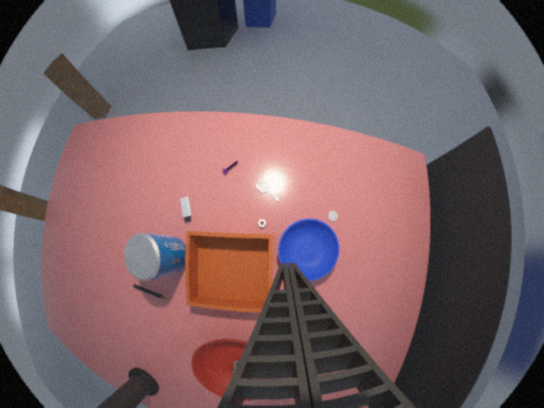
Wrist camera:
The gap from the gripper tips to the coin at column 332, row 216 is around 0.259 meters.
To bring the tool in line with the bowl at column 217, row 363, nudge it left.
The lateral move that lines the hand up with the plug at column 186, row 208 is 0.170 meters left.
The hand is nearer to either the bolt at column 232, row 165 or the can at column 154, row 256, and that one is the can.
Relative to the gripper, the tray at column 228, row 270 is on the left.
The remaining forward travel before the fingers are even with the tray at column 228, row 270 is 0.183 meters.
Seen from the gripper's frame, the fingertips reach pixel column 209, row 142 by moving 0.138 meters left, 0.089 meters up and 0.310 meters forward.
